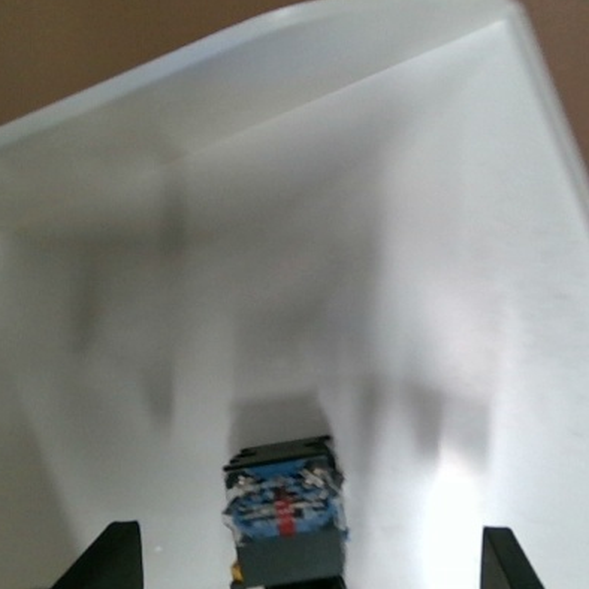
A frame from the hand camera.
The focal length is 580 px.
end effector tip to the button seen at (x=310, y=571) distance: 0.03 m
